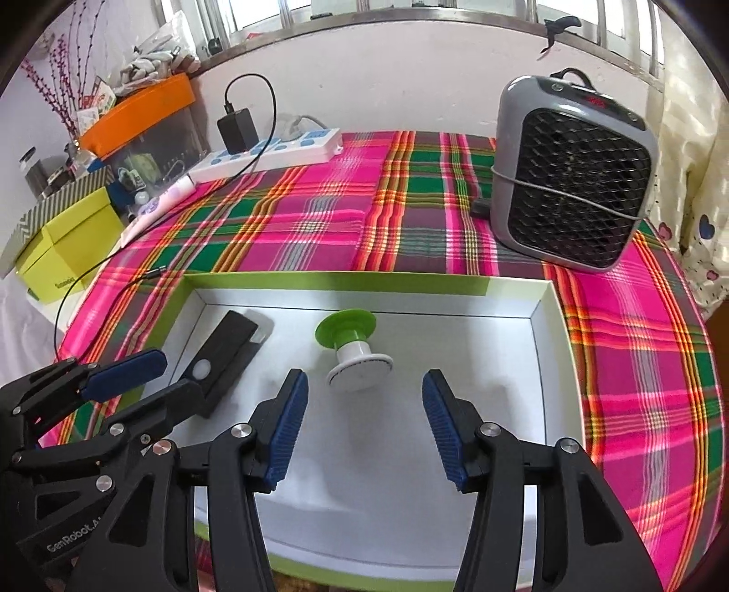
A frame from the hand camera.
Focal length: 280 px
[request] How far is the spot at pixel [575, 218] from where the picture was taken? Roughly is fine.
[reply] 14cm.
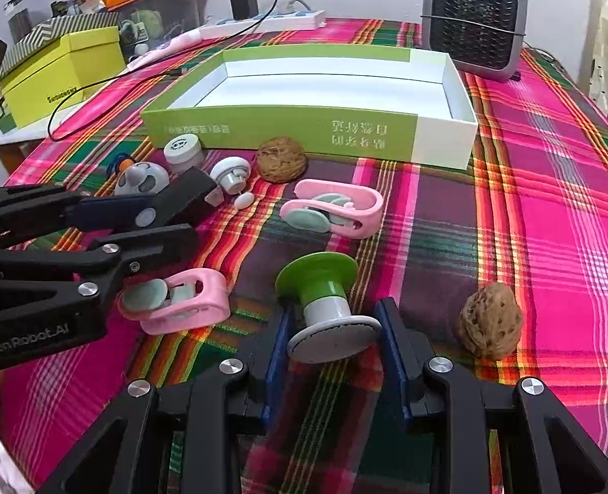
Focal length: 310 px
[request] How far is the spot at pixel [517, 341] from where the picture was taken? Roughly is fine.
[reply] 9cm.
